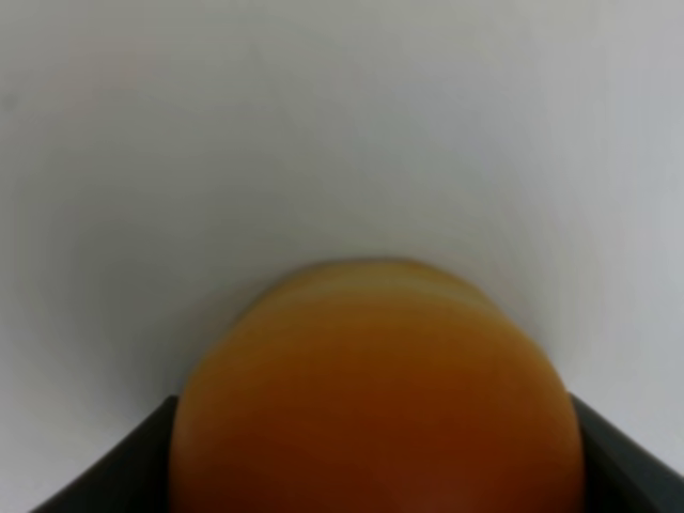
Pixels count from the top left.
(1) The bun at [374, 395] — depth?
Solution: approx. 8 cm
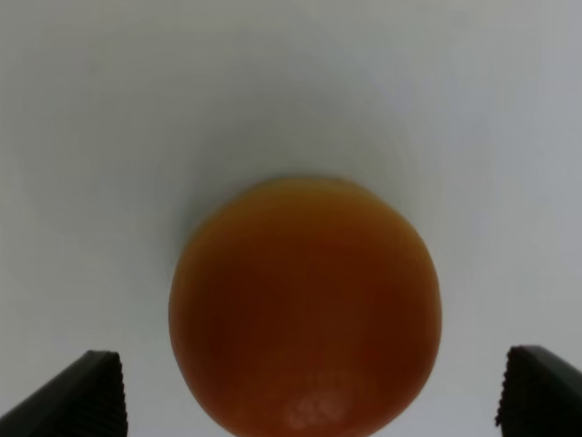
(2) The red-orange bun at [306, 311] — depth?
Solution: approx. 13 cm
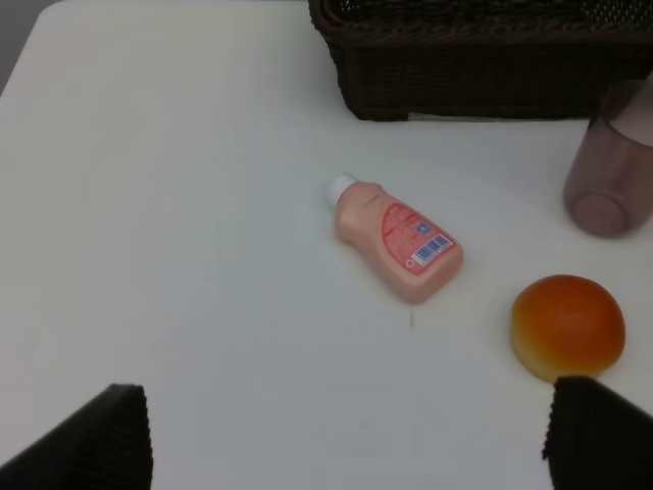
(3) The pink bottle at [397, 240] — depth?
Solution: approx. 42 cm
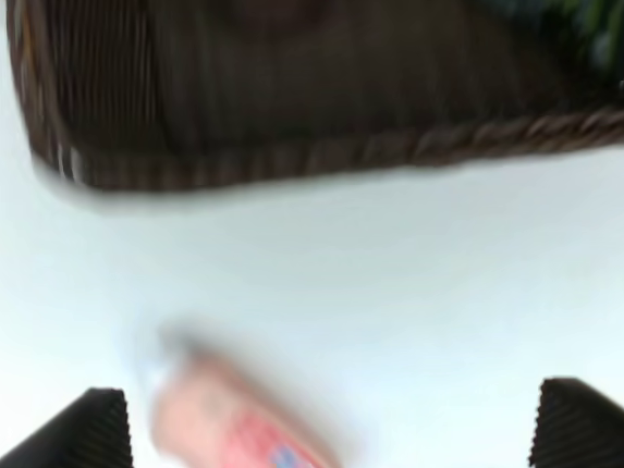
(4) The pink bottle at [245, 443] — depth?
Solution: approx. 30 cm
